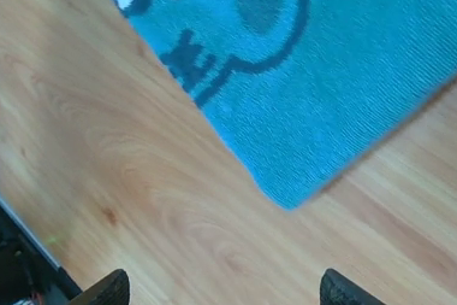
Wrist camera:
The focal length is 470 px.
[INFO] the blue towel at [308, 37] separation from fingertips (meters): 0.120
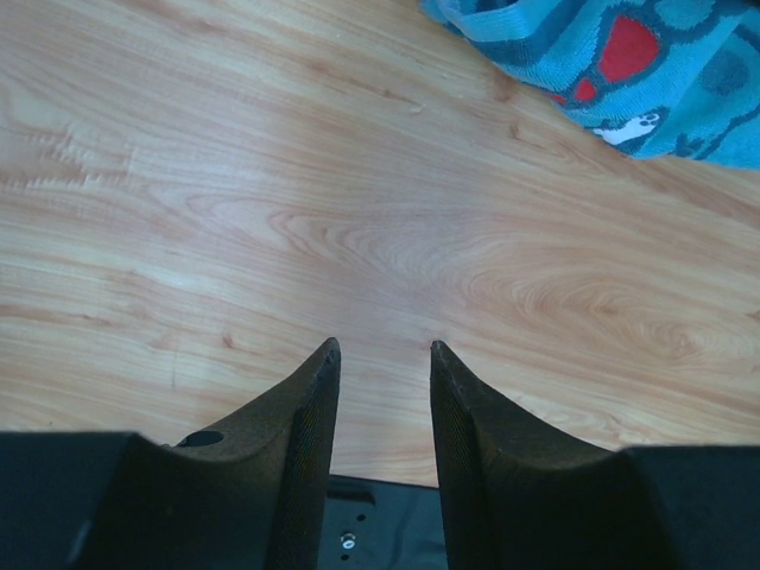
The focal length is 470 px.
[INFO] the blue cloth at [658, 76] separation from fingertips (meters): 0.186
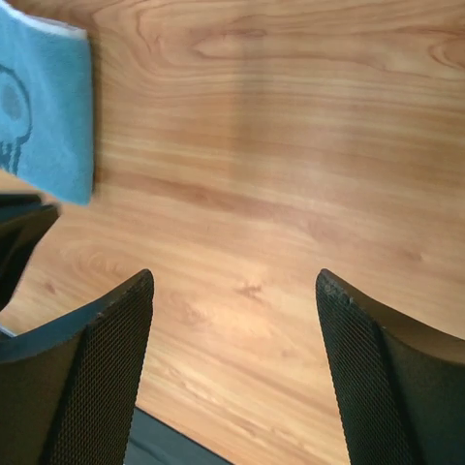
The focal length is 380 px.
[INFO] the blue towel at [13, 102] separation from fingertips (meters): 0.264
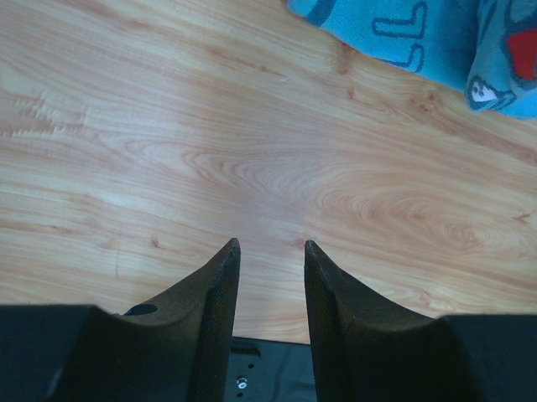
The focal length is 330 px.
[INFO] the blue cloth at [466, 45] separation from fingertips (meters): 0.248
